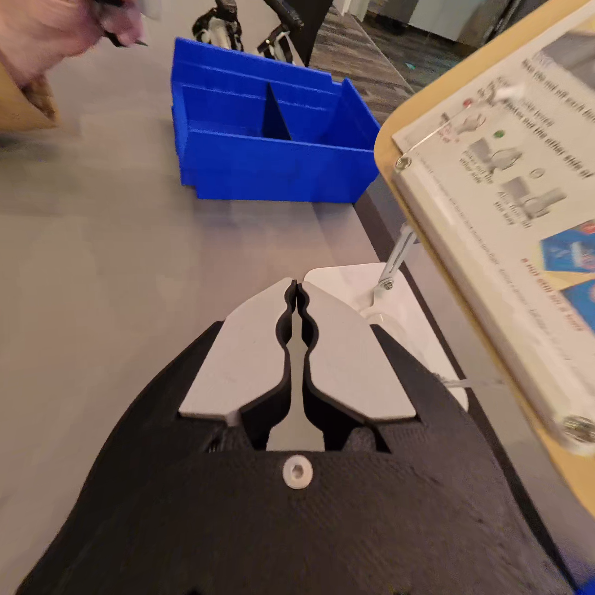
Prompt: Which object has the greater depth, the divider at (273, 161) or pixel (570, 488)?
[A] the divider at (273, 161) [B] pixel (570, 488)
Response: A

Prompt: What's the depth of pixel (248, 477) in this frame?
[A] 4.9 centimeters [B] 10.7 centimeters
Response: A

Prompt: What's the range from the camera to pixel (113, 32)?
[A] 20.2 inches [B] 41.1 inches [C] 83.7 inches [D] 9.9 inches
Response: D

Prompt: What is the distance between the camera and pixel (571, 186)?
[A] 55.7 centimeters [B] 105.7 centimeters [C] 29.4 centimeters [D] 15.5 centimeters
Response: D

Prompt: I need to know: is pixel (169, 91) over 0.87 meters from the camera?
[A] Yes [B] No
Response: B

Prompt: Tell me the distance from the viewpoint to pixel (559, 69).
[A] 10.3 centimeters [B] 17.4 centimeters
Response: B

